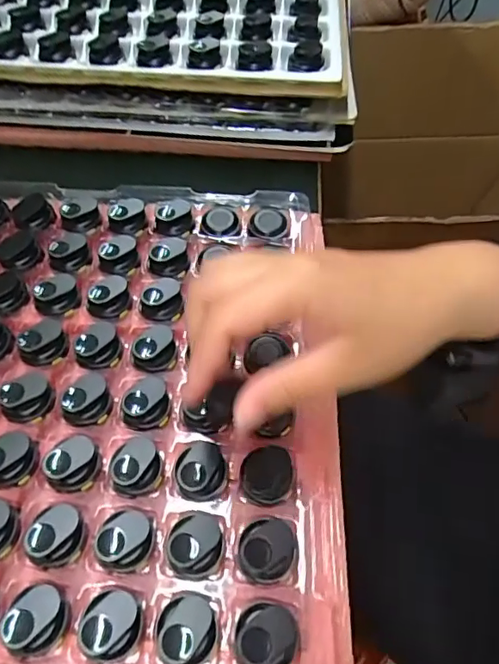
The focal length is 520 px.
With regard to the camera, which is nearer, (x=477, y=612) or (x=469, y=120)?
(x=477, y=612)

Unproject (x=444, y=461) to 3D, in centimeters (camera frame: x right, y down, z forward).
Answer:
(15.4, 10.1, 43.1)

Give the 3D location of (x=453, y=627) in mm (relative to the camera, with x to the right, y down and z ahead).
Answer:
(147, 213, 404)

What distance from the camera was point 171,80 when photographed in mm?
405

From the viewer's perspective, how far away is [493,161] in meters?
1.01

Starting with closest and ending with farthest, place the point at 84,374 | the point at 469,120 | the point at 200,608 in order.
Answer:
the point at 200,608, the point at 84,374, the point at 469,120

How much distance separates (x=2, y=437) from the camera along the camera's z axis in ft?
0.95

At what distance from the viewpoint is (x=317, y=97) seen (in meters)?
0.41

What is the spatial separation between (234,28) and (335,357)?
0.35 meters

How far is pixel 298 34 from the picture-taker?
1.372 feet

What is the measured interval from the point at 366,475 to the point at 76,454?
0.826 feet

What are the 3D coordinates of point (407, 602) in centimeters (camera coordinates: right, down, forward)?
(11.8, 20.4, 41.9)

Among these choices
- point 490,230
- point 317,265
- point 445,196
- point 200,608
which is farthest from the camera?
point 445,196

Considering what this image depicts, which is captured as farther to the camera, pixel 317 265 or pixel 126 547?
pixel 126 547

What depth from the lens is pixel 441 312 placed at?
0.790 ft

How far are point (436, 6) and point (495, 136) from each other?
1.251 ft

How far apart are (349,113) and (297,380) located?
0.948ft

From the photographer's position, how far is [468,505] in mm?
422

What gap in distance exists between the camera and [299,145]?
444 millimetres

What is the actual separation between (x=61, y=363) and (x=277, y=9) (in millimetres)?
383

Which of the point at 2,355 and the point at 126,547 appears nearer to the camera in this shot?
the point at 126,547

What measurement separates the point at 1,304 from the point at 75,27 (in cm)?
26.4

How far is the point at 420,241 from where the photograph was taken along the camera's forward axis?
57.9 centimetres
